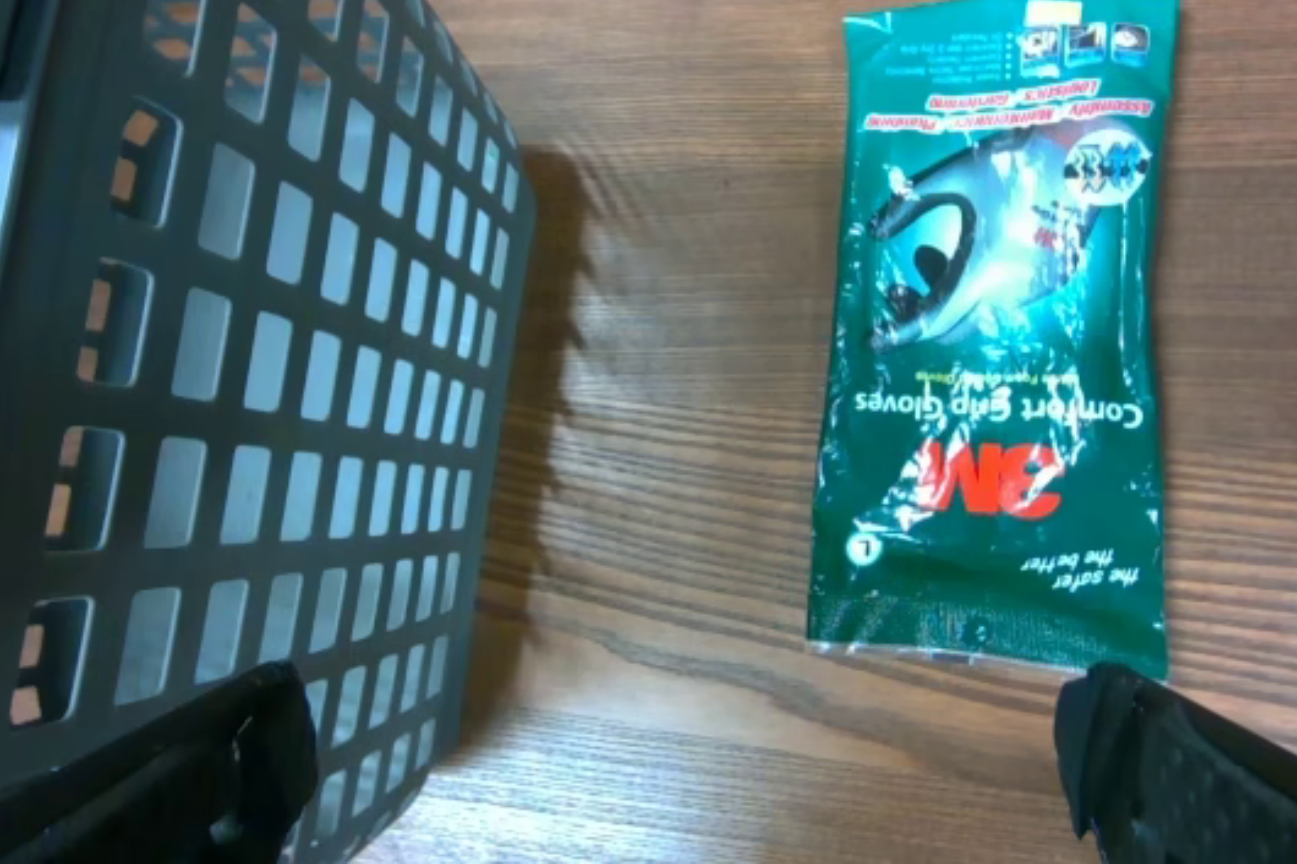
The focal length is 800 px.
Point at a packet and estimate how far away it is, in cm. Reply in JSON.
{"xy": [992, 461], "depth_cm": 33.2}
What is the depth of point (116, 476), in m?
0.170
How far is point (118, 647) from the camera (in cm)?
17.5
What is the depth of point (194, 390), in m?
0.190
